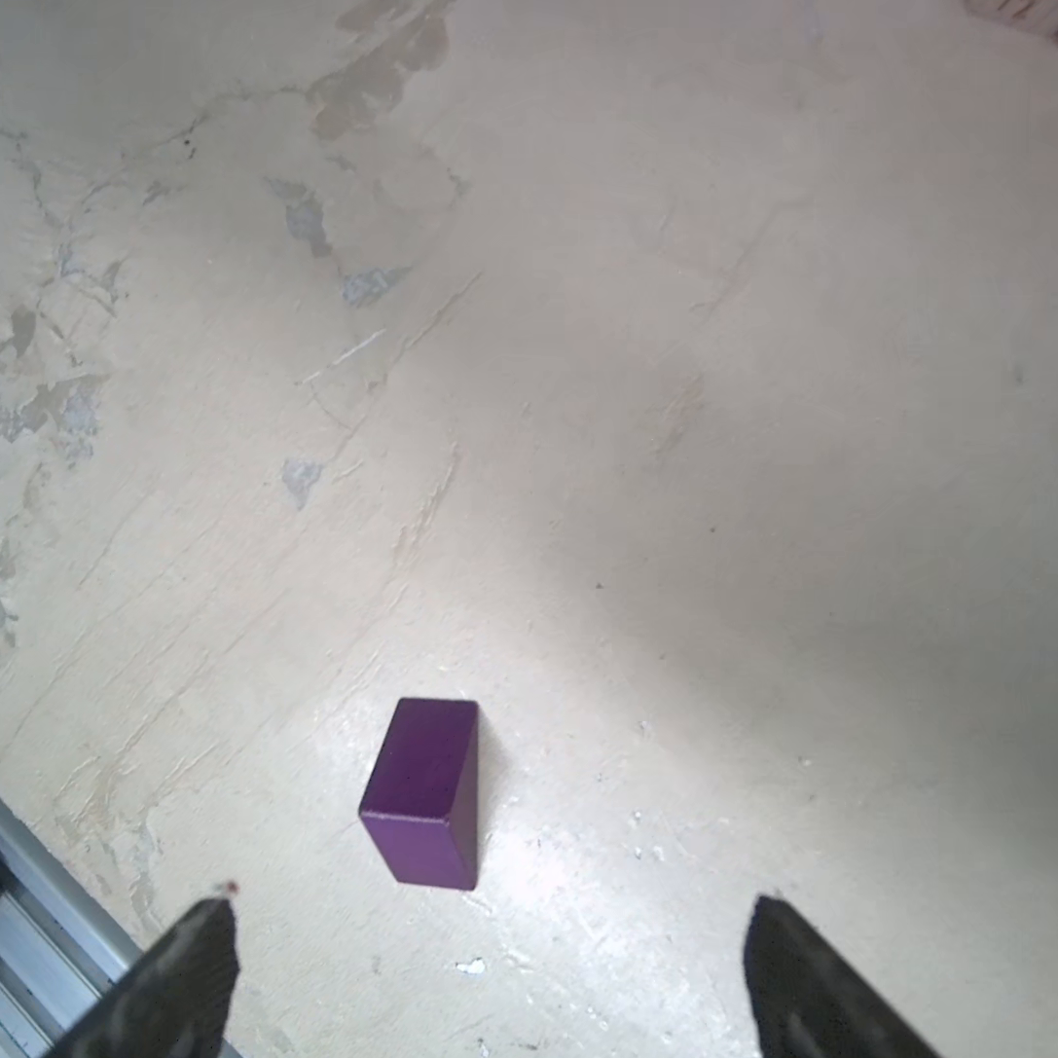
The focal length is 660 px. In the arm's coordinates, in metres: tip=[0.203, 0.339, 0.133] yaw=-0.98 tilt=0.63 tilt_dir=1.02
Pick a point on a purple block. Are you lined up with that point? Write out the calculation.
Purple block: pixel (420, 789)
Spot straight below the gripper: (594, 779)
Offset right in the picture ≈ -0.049 m
Offset up in the picture ≈ -0.001 m
Picture right, in the arm's axes = (cos(yaw), sin(yaw)) = (cos(-0.98), sin(-0.98)) = (0.557, -0.830)
Picture up, in the arm's axes = (-sin(yaw), cos(yaw)) = (0.830, 0.557)
Move = offset right · picture right + offset up · picture up = -0.049 · (0.557, -0.830) + (-0.001) · (0.830, 0.557) = (-0.028, 0.040) m
Target = tip + move = (0.203, 0.339) + (-0.028, 0.040) = (0.175, 0.379) m
Length of the move = √((-0.028)² + 0.040²) = 0.049 m
Lined up (within 0.02 m)? 0.049 ≥ 0.02, so no
